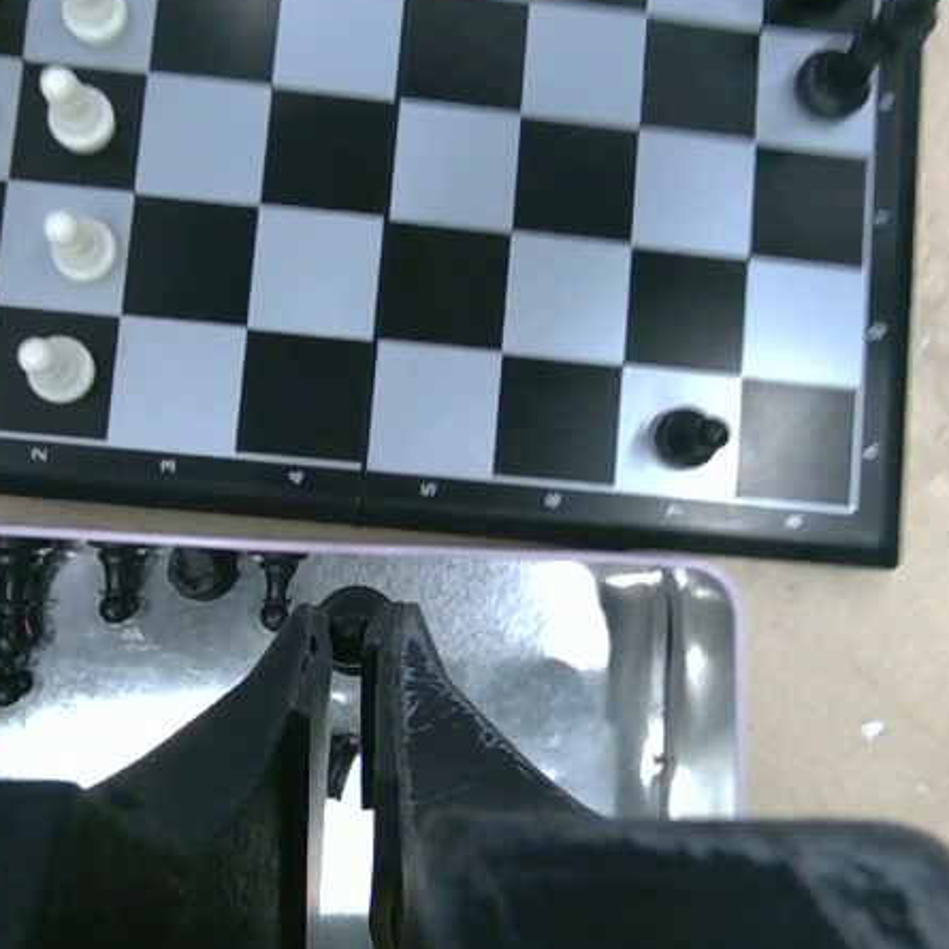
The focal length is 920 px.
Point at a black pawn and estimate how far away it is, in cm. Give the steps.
Location: (692, 436)
Edges: (653, 438), (730, 438)
Size in pixels = 730 - 653 = 77 px
Real size: about 1.9 cm
Distance from the camera = focal length * real size / size in pixels = 920 * 1.9 / 77 = 22.7 cm
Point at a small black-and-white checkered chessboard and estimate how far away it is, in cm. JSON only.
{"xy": [497, 222], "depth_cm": 23.6}
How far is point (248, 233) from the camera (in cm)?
23.1
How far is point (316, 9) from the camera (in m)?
0.236
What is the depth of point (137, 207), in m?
0.229
